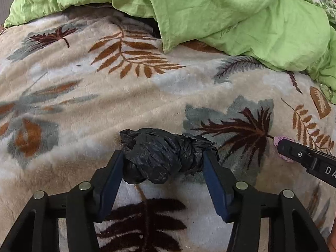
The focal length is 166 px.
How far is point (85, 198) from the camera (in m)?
0.066
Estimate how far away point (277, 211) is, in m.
0.056
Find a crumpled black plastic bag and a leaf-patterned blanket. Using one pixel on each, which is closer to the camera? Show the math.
Crumpled black plastic bag: pixel (164, 156), depth ≈ 11.1 cm
Leaf-patterned blanket: pixel (70, 92), depth ≈ 16.7 cm
Depths: 11.1 < 16.7
Answer: crumpled black plastic bag
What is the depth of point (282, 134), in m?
0.188
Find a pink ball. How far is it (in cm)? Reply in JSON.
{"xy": [277, 139], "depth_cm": 17.6}
